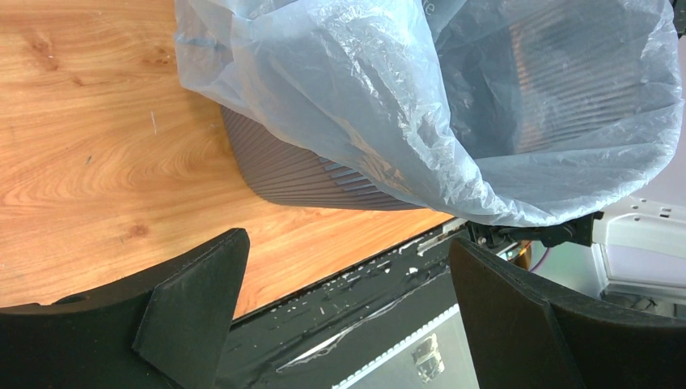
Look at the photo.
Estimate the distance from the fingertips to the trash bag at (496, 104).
I estimate 227 mm.
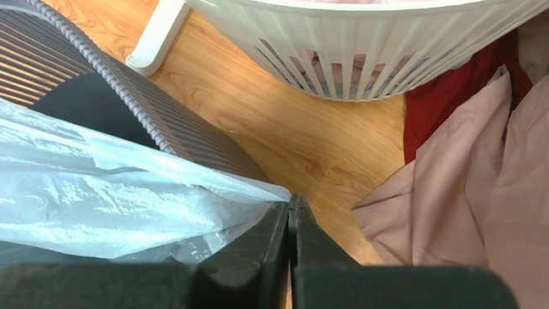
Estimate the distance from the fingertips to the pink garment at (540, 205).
I estimate 196 mm.
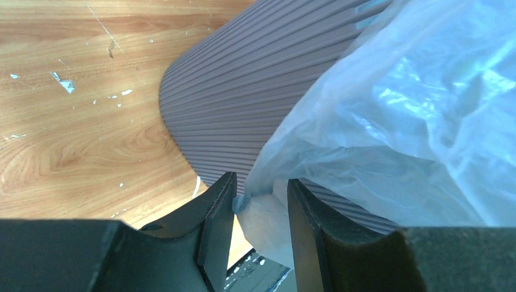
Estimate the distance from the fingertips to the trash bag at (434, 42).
I estimate 102 mm.
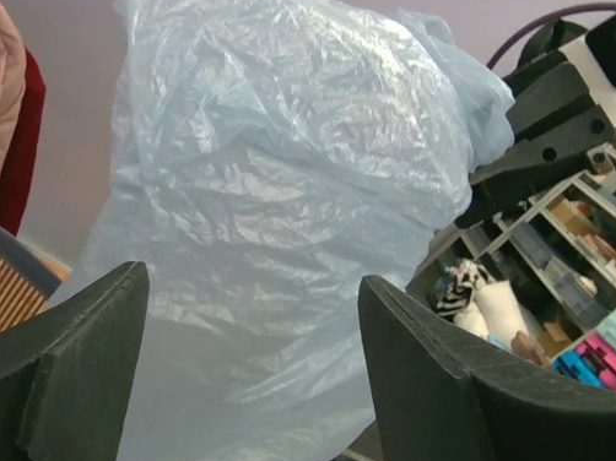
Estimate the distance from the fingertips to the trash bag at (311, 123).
I estimate 63 mm.
